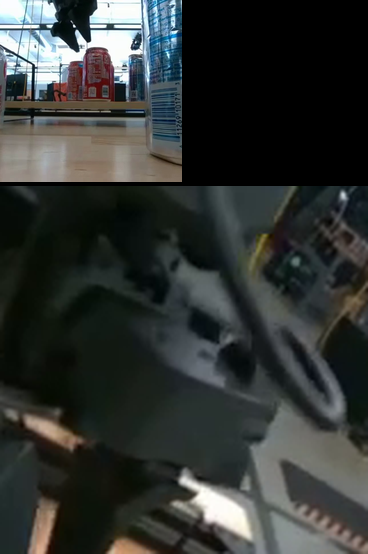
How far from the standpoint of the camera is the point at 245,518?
3.022ft

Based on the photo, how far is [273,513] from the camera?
10.124ft

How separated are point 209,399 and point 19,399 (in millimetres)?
71

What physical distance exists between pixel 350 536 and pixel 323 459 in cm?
71.4

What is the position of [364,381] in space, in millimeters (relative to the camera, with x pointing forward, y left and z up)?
(4745, -1171, -71)

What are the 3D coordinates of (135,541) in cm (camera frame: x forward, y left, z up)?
(75.7, 4.8, -17.2)

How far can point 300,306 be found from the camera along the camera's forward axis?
5.327 m

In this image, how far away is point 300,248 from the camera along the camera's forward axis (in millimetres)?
5278

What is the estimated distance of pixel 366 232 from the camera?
17.069ft

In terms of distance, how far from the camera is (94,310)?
25.3cm

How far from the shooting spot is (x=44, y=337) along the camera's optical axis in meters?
0.260

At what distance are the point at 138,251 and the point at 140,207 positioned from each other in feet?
0.098

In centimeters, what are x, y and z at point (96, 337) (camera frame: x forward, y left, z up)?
(24.9, 2.9, 1.1)

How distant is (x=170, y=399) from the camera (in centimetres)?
23.4

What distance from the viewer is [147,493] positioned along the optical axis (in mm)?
303
